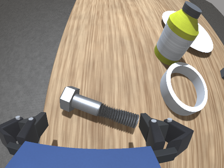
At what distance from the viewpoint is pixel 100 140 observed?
0.511 ft

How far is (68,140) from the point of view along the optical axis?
5.93 inches

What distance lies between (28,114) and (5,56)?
98.3cm

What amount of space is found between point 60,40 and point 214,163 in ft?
5.530

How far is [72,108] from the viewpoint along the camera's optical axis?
0.165 m

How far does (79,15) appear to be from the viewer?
277 mm

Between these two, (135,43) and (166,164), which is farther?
(135,43)

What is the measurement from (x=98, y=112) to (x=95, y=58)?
103 millimetres

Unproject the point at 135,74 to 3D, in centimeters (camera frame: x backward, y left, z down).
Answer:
(-20.8, -3.9, -1.5)

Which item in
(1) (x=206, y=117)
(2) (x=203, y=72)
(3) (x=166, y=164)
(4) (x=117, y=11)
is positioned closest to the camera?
(3) (x=166, y=164)

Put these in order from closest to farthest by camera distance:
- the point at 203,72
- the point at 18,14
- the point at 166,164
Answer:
the point at 166,164, the point at 203,72, the point at 18,14

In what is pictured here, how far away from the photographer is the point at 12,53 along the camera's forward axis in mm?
1284

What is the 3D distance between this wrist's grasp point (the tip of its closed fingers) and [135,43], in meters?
0.190

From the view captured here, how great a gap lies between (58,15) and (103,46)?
1.974 m

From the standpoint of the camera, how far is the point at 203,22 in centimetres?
35.2

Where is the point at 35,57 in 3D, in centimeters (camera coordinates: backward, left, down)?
(-126.8, 90.9, -31.2)

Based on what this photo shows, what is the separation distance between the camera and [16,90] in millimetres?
1062

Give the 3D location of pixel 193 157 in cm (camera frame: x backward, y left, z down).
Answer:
(-15.0, -13.6, 11.8)

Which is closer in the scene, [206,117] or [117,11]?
[206,117]

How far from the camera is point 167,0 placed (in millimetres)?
386

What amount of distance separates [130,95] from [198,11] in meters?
0.166

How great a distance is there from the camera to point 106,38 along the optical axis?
24.3 centimetres

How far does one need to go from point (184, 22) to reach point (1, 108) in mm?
1552

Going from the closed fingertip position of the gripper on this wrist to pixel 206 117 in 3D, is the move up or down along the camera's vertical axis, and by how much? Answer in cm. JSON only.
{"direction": "down", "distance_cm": 2.6}

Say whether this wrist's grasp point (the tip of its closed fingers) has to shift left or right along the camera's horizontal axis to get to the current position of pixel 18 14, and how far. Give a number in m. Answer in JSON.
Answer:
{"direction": "left", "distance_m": 1.850}

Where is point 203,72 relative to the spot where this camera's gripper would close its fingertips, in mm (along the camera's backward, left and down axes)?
(-119, -227, -62)

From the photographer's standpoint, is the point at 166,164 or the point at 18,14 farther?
the point at 18,14
